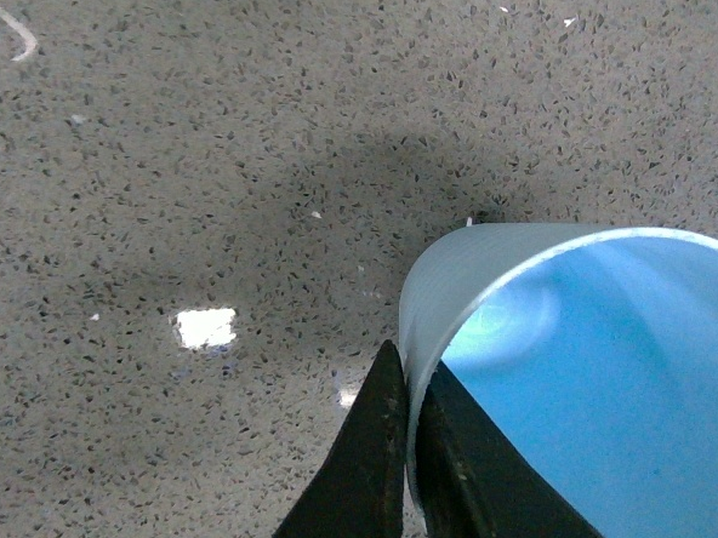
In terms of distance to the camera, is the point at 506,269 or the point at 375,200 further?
the point at 375,200

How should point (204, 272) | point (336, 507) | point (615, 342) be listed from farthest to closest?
1. point (204, 272)
2. point (615, 342)
3. point (336, 507)

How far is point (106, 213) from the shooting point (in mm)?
153

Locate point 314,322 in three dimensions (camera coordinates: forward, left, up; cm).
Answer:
(16.9, 1.5, -1.9)

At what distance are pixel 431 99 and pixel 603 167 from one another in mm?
71

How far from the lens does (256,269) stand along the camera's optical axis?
0.163 m

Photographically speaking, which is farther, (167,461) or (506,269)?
(167,461)

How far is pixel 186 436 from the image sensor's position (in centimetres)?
16.7

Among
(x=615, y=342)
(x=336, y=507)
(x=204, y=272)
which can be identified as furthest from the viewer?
(x=204, y=272)

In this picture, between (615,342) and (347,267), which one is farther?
(347,267)

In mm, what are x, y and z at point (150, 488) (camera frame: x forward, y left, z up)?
(167, 73, -77)

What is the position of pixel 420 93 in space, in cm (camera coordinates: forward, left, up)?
(16.5, -2.1, 6.0)

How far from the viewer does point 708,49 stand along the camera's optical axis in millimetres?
182

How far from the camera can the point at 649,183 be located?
0.185 metres

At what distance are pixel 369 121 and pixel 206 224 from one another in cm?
6.4

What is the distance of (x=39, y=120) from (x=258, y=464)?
0.134 m

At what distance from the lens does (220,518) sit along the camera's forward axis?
0.173 meters

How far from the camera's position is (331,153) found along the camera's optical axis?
162 millimetres

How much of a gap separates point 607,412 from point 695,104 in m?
0.128

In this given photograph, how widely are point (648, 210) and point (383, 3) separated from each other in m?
0.125

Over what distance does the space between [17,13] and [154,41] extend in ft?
0.126

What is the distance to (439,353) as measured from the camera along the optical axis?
0.079 metres

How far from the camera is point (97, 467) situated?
163 millimetres
